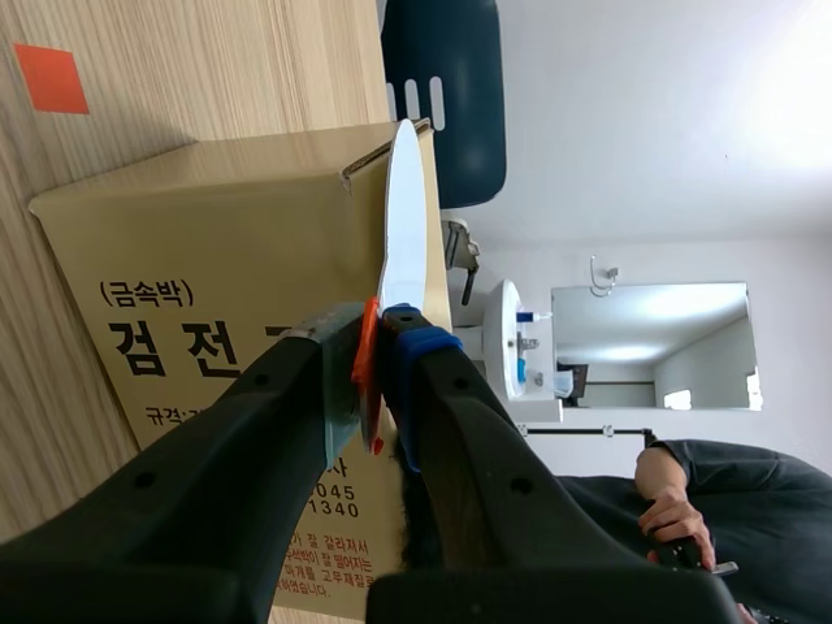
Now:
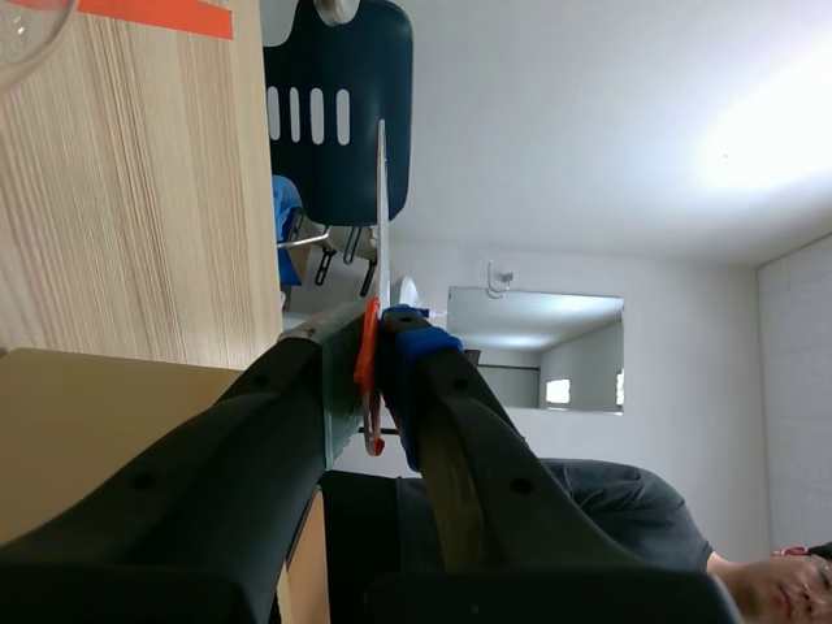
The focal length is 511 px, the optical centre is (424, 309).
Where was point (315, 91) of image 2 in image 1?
[409, 82]
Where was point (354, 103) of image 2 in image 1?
[446, 89]
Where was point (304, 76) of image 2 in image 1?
[398, 63]
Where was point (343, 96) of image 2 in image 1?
[436, 83]
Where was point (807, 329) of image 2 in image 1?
out of view
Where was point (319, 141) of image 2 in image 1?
hidden
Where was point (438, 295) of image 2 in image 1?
[541, 298]
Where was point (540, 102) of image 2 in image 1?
[632, 74]
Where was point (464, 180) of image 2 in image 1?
[558, 173]
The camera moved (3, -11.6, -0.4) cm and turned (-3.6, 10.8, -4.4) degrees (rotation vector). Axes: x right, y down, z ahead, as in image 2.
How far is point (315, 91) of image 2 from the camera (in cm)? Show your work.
Match in image 1: (409, 82)
Lens distortion: small
Without the rotation = (409, 82) rotated by (3.6, -10.8, 4.4) degrees = (329, 33)
Shift in y = 33 - 91 = -58 px
Pixels from centre = 33 - 309 = -276 px
Depth = (focal length * move down - pixels from centre * move ahead) / shift = (511 * (-11.6) - (-276) * (-0.4)) / (-58) = (-5927.6 - 110.4) / (-58) = -6038 / (-58) = 104.1 cm
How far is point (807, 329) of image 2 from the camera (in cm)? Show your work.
Match in image 1: out of view, so can't triangulate
Depth ≈ 228.3 cm
